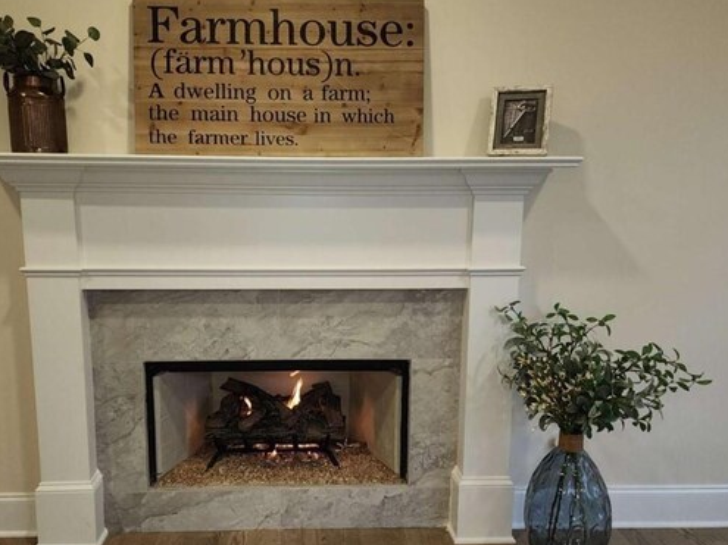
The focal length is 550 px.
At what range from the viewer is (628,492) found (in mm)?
2214

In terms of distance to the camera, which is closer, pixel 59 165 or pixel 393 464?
pixel 59 165

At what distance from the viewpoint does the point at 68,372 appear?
185 centimetres

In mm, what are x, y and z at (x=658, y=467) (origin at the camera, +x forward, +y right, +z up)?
(2228, 1138, -762)

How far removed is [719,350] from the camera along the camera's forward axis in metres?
2.20

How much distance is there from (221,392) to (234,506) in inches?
21.7

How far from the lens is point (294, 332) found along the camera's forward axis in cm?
199

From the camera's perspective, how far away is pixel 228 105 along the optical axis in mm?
1858

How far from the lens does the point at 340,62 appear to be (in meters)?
1.90

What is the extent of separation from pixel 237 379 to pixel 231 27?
1.41 metres

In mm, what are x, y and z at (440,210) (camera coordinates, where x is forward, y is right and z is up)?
(1944, 261, 213)

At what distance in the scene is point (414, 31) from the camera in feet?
6.30

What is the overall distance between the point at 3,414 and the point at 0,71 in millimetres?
1225

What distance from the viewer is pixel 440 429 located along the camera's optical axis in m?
2.10

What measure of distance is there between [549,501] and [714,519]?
0.91 metres

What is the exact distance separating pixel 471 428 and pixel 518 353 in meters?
0.33

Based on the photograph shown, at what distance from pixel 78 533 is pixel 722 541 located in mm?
2357

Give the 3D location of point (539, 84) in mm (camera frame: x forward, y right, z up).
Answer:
(2013, 613, 664)

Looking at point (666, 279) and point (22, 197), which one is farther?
point (666, 279)

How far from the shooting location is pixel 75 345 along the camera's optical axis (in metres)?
1.84
